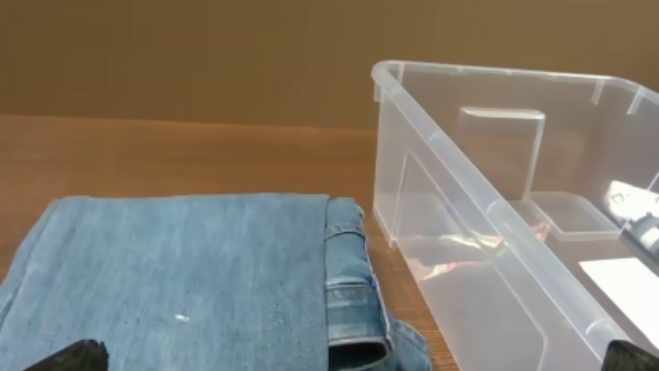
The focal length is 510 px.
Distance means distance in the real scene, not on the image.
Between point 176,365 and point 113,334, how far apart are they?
0.039 m

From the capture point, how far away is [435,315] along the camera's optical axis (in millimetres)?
357

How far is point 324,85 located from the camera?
2.004ft

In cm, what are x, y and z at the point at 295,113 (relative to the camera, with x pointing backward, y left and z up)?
(-62.5, 4.1, 8.8)

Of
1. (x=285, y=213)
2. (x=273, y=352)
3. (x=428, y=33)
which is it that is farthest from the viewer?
(x=428, y=33)

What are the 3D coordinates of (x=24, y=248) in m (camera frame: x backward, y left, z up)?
(-0.321, 0.187, -0.039)

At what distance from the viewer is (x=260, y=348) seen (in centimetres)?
27.1

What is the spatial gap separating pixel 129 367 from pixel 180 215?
0.126 meters

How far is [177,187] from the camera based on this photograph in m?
0.483

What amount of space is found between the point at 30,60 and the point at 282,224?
0.388 meters

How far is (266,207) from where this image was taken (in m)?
0.374

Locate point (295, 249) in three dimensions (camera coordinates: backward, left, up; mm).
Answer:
(-333, 22, -42)

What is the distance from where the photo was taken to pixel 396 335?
0.314 m

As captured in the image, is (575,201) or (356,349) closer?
(356,349)

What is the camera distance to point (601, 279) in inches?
16.24

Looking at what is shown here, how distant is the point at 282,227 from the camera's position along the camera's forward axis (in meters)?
0.353

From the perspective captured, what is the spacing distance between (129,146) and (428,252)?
0.349m

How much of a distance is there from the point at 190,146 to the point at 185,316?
305mm

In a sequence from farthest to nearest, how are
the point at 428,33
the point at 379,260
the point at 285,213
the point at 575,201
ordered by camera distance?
the point at 428,33, the point at 575,201, the point at 379,260, the point at 285,213

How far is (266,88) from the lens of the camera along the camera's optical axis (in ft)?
1.986

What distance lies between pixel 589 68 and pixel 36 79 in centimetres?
65.9

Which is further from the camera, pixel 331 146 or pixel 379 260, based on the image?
pixel 331 146

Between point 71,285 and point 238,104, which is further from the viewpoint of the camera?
point 238,104
